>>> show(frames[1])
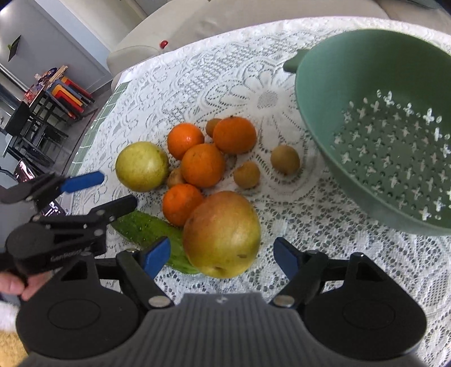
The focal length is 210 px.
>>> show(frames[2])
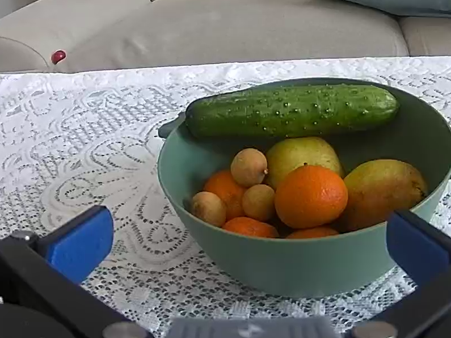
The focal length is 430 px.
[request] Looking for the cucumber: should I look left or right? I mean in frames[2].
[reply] right
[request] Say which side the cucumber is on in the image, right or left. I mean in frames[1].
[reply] left
